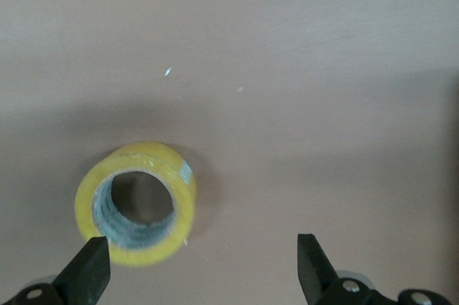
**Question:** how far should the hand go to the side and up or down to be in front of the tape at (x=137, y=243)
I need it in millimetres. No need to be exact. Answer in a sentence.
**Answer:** The in-plane displacement between the gripper axis and the tape amounts to 72 millimetres to the left and 71 millimetres down.

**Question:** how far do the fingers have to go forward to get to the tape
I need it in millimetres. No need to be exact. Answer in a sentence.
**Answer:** The forward distance from the fingertips along the approach axis to the tape is 136 millimetres.

